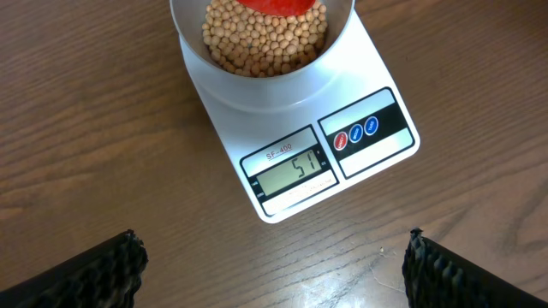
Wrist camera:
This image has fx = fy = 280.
How far should you strafe to line up with the white digital scale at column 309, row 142?
Options: right 28 mm | left 28 mm

right 28 mm

Looking at this frame, how far are the fingertips from the display?
Options: 81 mm | 142 mm

142 mm

Given the gripper's current pointing direction, how far ahead of the fingertips is the white digital scale?
Options: 142 mm | 200 mm

142 mm

